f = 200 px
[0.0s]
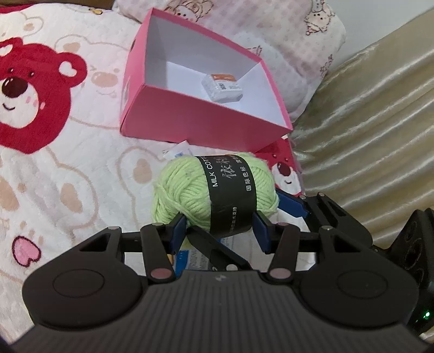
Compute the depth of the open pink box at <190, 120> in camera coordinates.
10.3 in
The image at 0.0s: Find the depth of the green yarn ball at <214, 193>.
5.7 in
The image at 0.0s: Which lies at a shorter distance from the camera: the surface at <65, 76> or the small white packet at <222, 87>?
the surface at <65, 76>
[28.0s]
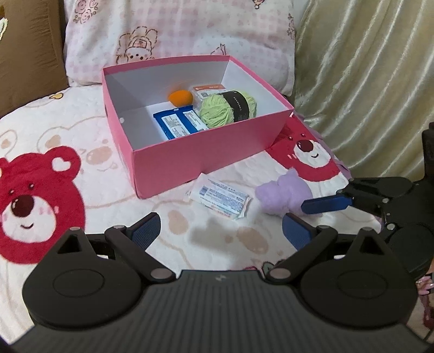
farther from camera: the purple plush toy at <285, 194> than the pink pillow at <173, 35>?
nope
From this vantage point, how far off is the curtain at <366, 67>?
19.7 in
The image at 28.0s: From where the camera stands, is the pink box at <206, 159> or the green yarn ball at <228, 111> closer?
the pink box
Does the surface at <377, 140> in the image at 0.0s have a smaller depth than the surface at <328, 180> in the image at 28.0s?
nope
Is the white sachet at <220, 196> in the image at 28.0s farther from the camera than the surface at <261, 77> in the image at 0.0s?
nope
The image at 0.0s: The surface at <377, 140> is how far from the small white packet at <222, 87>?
22.8 in
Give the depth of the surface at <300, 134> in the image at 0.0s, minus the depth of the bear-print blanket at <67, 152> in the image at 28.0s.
23.8 in
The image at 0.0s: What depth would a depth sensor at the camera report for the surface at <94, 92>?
10.1 in
